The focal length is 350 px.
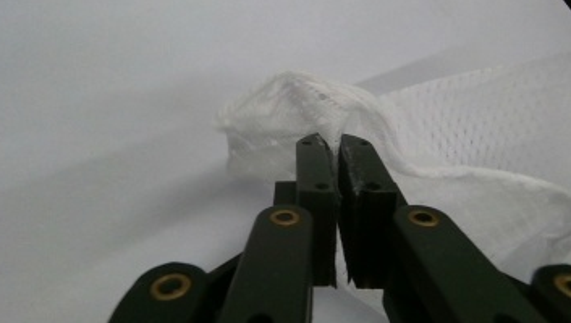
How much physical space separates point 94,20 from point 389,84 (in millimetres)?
154

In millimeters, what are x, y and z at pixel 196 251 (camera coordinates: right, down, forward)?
(-32, 32, 127)

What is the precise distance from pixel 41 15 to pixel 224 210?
0.102 m

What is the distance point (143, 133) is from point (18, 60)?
0.049 metres

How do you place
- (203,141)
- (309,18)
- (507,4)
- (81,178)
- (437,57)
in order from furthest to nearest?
(507,4)
(437,57)
(309,18)
(203,141)
(81,178)

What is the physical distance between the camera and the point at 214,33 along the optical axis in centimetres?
16.7

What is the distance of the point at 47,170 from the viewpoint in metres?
0.117

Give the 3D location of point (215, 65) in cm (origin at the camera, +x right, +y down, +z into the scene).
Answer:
(-3.1, -4.4, 16.0)

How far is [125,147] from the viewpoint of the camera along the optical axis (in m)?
0.130

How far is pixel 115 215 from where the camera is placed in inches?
4.75

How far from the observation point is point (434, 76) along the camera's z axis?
0.759ft

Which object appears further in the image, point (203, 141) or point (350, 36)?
point (350, 36)

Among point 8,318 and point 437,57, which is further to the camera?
point 437,57

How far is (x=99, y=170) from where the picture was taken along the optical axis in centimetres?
12.4

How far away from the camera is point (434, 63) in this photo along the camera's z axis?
9.35 inches

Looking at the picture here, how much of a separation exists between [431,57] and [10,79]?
23.1 centimetres

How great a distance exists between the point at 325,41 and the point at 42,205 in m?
0.155

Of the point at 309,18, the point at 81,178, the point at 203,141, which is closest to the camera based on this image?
the point at 81,178

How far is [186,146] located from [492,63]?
0.835 ft

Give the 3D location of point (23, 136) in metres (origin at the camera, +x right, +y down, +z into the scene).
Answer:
(-0.087, -0.008, 0.118)

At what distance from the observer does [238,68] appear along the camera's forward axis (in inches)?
6.50

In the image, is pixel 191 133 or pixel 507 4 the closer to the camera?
pixel 191 133

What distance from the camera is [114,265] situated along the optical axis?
0.115m
